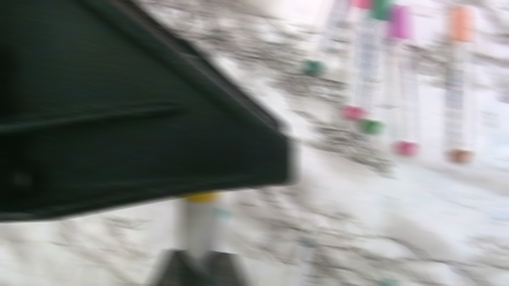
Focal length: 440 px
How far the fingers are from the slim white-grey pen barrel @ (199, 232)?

0.5 inches

